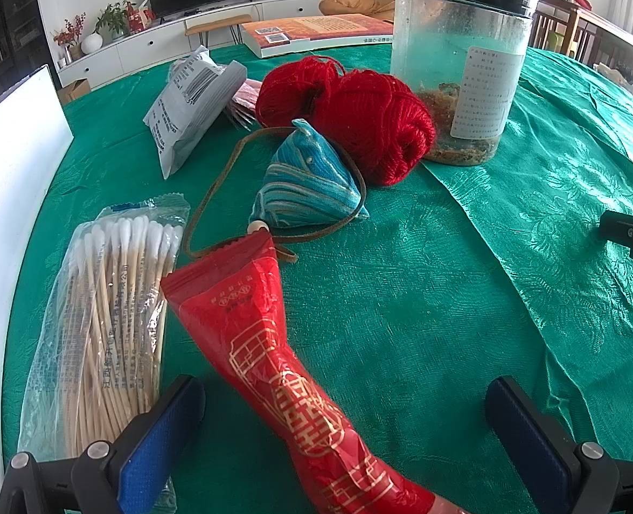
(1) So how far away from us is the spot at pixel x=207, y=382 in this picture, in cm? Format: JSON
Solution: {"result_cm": 11.0}
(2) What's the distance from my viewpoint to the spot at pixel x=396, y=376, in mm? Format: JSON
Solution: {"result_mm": 107}
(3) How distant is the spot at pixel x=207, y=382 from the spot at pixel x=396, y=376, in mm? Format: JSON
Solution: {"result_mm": 68}
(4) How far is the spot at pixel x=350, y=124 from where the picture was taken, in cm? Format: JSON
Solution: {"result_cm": 14.5}
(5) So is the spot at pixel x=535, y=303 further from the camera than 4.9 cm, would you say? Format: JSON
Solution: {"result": true}
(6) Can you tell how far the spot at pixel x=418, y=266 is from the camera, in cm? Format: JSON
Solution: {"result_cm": 13.7}
